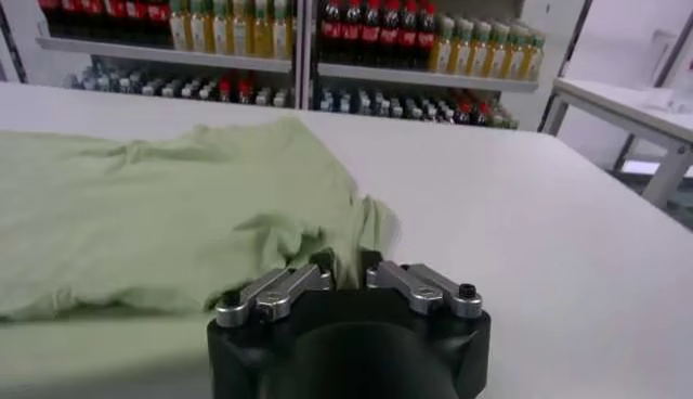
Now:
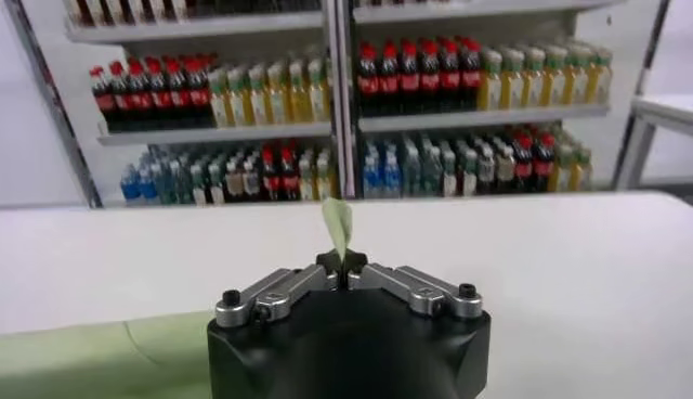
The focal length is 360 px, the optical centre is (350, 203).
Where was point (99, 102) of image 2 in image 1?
[40, 1]
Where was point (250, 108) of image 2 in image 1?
[211, 34]
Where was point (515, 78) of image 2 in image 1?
[464, 46]
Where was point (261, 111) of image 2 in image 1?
[222, 39]
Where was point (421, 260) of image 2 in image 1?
[360, 150]
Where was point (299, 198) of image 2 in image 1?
hidden
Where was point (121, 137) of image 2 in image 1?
[64, 41]
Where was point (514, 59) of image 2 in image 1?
[465, 27]
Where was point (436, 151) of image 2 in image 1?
[387, 104]
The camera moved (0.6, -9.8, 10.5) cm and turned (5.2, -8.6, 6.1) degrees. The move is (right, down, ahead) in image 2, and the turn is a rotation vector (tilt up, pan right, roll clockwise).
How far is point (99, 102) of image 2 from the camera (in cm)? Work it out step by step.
Match in image 1: (40, 1)
Lens distortion: small
With the camera's turn undone = (40, 1) rotated by (-5.2, 8.6, -6.1) degrees = (119, 87)
Disparity in x = 119 - 99 = 20 px
Pixels from centre = 119 - 350 = -231 px
Depth = (focal length * move right - pixels from centre * move ahead) / disparity = (360 * 0.6 - (-231) * 10.5) / 20 = (216 - (-2425.5)) / 20 = 2641.5 / 20 = 132.1 cm
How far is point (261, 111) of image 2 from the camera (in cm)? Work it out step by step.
Match in image 1: (222, 39)
Lens distortion: small
With the camera's turn undone = (222, 39) rotated by (-5.2, 8.6, -6.1) degrees = (270, 93)
Disparity in y = 93 - 111 = -18 px
Pixels from centre = 93 - 203 = -110 px
Depth = (focal length * move down - pixels from centre * move ahead) / disparity = (360 * (-9.8) - (-110) * 10.5) / (-18) = (-3528 - (-1155)) / (-18) = -2373 / (-18) = 131.8 cm
